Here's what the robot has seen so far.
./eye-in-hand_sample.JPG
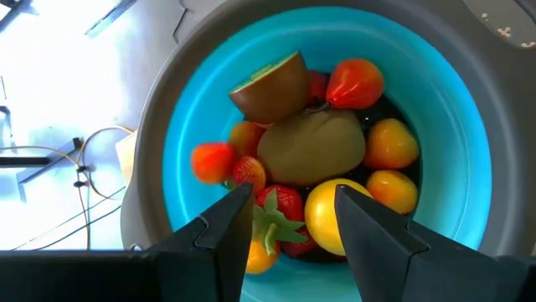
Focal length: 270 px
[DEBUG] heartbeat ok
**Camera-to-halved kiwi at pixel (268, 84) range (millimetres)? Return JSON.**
{"answer_mm": 147}

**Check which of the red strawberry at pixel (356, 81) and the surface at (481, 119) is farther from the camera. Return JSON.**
{"answer": "red strawberry at pixel (356, 81)"}

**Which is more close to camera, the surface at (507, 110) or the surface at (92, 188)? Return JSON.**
{"answer": "surface at (507, 110)"}

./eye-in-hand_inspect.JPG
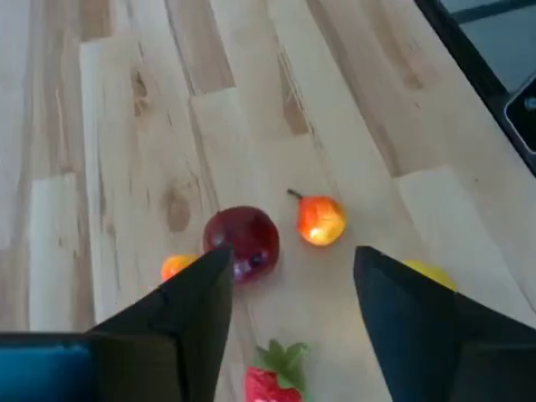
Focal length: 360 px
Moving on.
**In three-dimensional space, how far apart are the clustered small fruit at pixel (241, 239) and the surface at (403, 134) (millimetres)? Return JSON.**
{"answer_mm": 158}

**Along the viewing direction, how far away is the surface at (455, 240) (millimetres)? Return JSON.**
{"answer_mm": 240}

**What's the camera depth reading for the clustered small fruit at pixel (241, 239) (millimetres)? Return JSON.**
{"answer_mm": 206}

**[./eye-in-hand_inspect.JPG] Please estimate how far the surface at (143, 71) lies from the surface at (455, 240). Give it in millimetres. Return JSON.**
{"answer_mm": 289}

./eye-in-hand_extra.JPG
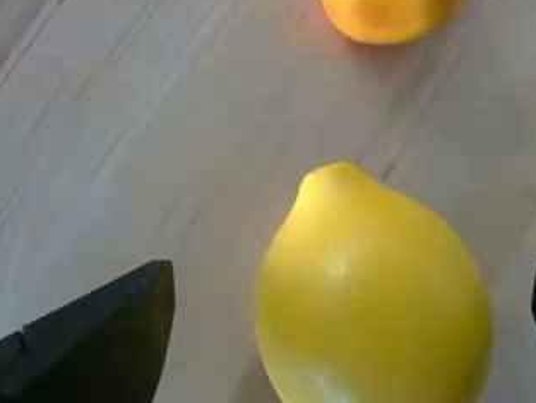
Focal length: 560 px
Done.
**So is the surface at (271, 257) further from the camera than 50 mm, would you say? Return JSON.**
{"answer": true}

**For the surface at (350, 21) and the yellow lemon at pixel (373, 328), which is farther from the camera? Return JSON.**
{"answer": "surface at (350, 21)"}

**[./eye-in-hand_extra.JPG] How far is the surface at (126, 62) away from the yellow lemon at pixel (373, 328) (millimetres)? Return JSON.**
{"answer_mm": 81}

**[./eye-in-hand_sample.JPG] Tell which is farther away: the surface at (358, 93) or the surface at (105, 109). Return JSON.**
{"answer": "surface at (105, 109)"}

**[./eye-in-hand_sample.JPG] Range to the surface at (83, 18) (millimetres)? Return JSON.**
{"answer_mm": 1873}

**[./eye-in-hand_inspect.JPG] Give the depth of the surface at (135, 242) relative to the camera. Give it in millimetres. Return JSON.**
{"answer_mm": 253}

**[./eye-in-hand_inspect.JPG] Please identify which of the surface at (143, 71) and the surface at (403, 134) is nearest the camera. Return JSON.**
{"answer": "surface at (403, 134)"}

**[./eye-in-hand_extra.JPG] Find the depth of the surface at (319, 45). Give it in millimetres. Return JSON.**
{"answer_mm": 131}

